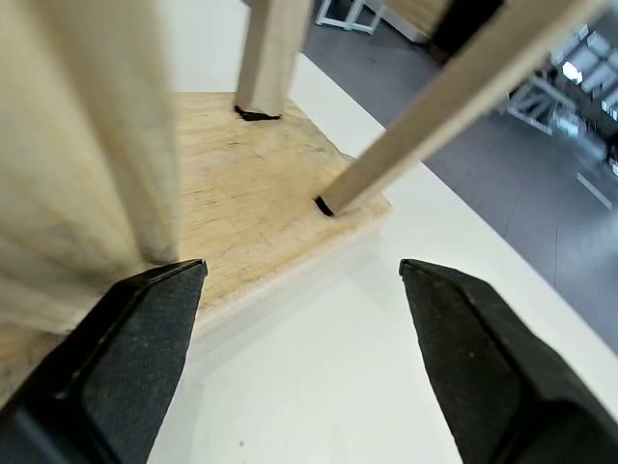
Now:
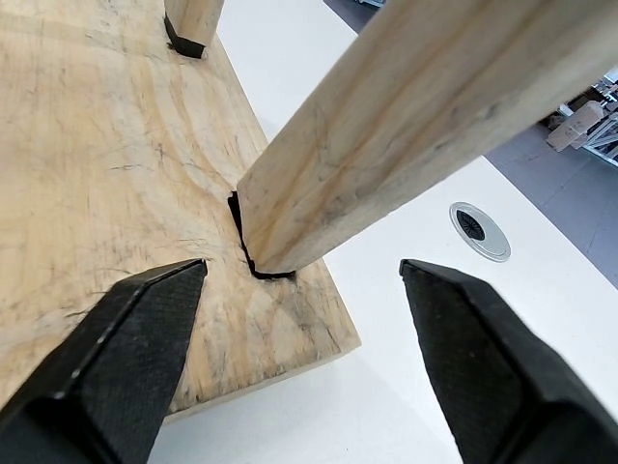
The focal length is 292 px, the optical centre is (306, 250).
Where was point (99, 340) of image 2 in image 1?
on the gripper
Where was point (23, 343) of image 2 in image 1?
out of view
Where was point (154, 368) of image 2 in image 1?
on the gripper
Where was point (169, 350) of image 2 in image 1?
on the gripper
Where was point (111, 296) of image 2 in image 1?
on the gripper
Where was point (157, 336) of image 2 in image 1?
on the gripper
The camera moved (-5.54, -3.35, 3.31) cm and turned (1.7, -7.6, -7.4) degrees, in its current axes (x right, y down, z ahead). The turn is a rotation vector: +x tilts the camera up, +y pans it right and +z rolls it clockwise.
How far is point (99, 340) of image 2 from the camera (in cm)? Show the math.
Match in image 1: it moves with the camera, so can't triangulate
Depth by eye ≈ 5.5 cm
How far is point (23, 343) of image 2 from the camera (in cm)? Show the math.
Match in image 1: out of view, so can't triangulate
Depth by eye ≈ 7.4 cm
